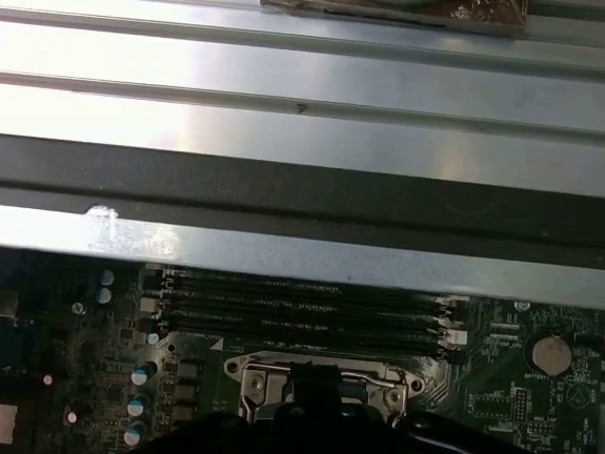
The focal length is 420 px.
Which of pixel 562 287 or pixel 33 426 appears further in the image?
pixel 33 426

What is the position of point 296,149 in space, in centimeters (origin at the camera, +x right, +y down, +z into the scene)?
(-0.4, -4.6, 24.8)

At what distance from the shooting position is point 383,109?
0.25 m

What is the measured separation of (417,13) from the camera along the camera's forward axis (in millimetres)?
248

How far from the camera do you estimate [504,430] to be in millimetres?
217

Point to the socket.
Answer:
(258, 372)

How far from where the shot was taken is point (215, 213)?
68 millimetres

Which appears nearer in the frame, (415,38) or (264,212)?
(264,212)

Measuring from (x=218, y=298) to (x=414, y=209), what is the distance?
16.3 cm

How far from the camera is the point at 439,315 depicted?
0.21 m

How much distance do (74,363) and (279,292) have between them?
0.11 meters

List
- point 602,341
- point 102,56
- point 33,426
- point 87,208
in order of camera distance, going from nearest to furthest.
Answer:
point 87,208 → point 33,426 → point 602,341 → point 102,56

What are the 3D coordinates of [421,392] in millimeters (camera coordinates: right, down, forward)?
(61, 85, 216)

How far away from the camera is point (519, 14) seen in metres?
0.25

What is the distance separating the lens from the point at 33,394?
0.631ft

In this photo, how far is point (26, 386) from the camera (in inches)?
7.80

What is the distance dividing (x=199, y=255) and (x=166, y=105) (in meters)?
0.20

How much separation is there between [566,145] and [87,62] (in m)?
0.29
